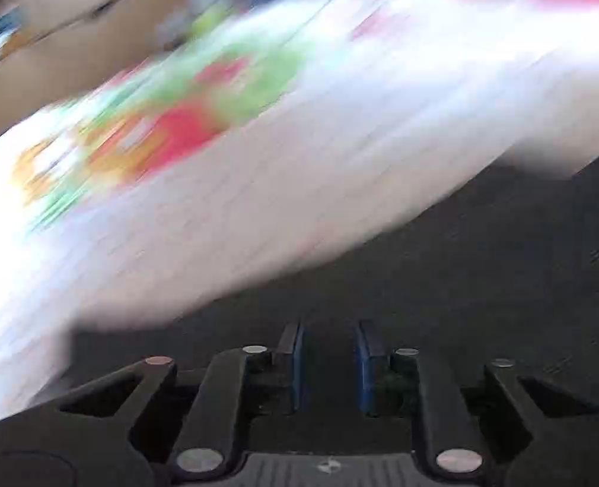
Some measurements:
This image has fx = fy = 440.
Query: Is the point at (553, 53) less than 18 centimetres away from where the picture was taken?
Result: no
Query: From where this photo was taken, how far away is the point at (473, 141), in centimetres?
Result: 31.5
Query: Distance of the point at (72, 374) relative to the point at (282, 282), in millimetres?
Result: 142
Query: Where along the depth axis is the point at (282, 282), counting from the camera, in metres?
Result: 0.238
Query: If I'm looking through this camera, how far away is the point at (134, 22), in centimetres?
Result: 179.7
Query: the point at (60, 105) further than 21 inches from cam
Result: yes
